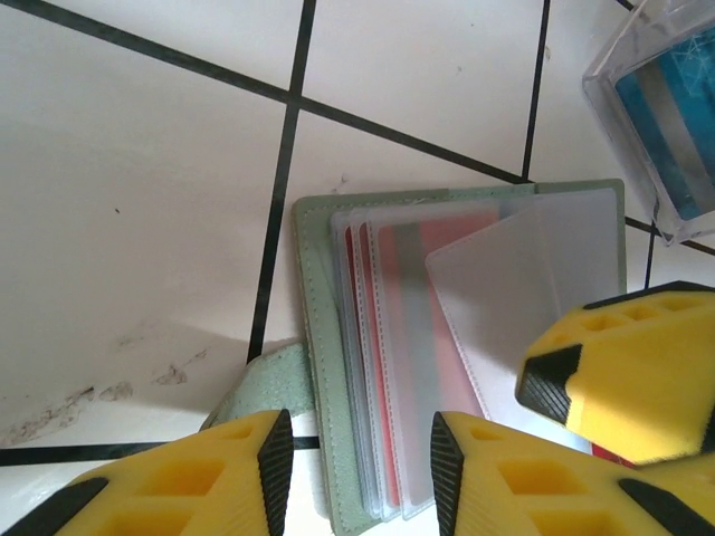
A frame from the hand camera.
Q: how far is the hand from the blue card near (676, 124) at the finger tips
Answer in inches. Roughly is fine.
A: 8 inches.
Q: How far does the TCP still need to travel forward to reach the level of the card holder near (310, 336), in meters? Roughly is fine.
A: 0.04 meters.
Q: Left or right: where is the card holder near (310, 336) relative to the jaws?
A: Left.
